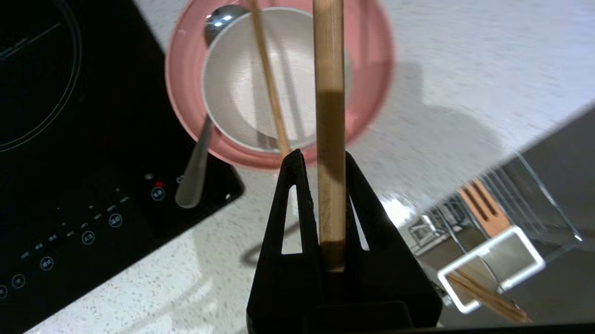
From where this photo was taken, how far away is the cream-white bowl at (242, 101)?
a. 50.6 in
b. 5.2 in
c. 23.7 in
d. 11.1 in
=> d
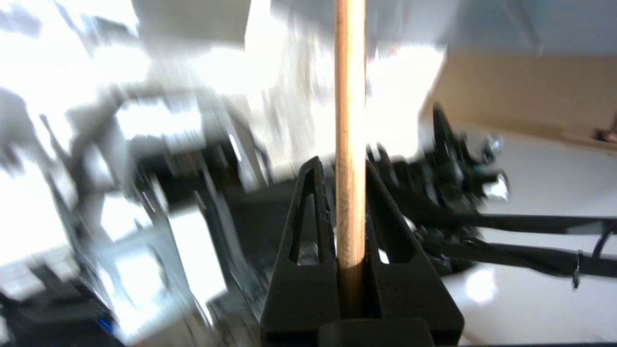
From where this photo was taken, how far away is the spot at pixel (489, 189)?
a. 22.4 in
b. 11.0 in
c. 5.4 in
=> a
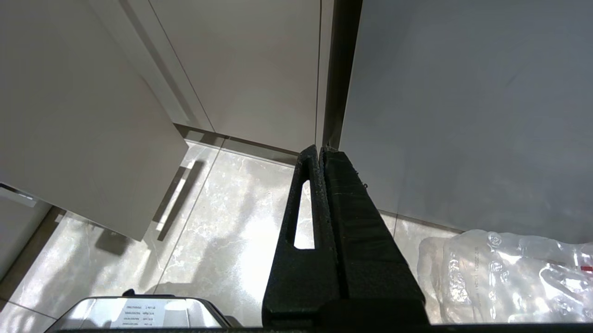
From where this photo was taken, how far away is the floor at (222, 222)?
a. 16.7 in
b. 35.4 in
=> b
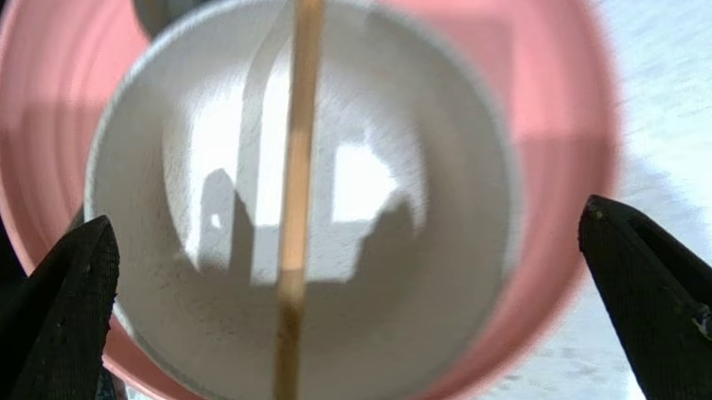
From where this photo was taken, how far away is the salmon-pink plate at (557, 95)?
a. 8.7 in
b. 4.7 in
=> a
